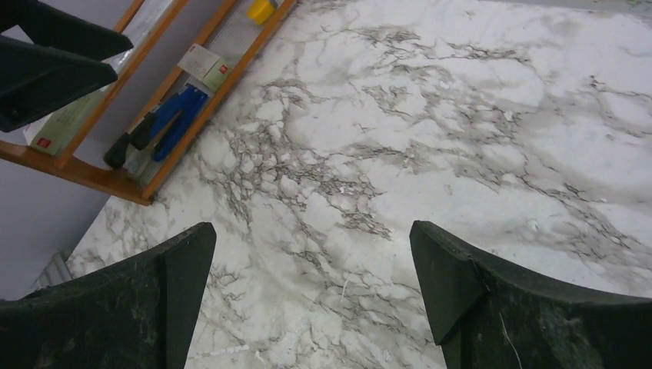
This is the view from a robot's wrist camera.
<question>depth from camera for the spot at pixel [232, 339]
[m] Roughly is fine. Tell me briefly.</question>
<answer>The estimated depth of the spot at pixel [232, 339] from the camera is 0.42 m.</answer>
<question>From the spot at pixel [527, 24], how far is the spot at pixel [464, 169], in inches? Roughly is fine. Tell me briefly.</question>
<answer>Going straight from the spot at pixel [527, 24] to the spot at pixel [464, 169] covers 8 in.</answer>
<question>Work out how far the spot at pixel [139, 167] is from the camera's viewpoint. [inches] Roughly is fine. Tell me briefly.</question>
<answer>In this image, the depth of the spot at pixel [139, 167] is roughly 24 in.</answer>
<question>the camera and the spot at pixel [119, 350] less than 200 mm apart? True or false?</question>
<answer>True.</answer>
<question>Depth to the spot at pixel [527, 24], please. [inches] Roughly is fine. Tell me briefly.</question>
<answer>From where the picture was taken, the spot at pixel [527, 24] is about 15 in away.</answer>
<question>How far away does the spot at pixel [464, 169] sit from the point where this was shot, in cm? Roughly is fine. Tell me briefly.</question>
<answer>Looking through the camera, the spot at pixel [464, 169] is about 36 cm away.</answer>
